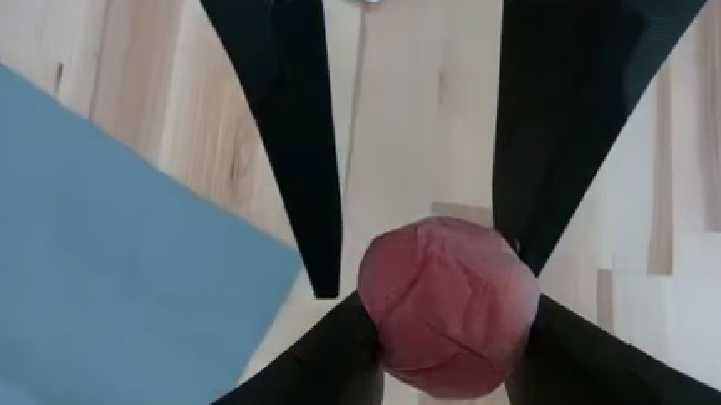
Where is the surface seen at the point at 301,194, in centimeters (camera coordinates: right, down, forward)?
(-0.9, -0.1, 8.4)

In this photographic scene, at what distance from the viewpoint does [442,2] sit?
286 millimetres

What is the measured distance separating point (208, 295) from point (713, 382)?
259 millimetres

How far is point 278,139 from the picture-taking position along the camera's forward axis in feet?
0.259

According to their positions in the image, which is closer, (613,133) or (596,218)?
(613,133)

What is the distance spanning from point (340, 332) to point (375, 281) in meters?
0.011

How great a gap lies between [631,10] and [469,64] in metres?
0.212

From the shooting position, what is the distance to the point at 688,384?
62 millimetres

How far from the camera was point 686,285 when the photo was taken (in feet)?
0.907

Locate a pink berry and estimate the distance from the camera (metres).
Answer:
[445, 308], 0.082 metres

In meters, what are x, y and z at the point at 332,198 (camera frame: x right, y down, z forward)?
(-0.004, -0.001, 0.085)

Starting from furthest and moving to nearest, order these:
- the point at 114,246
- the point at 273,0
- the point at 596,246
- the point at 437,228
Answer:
the point at 596,246
the point at 114,246
the point at 437,228
the point at 273,0

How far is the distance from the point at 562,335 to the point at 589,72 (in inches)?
1.57

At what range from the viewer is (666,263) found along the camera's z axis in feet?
0.909

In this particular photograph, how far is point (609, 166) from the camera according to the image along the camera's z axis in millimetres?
283

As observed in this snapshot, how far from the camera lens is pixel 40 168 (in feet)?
0.816

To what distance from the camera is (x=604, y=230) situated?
0.276m

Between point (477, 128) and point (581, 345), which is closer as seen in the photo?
point (581, 345)
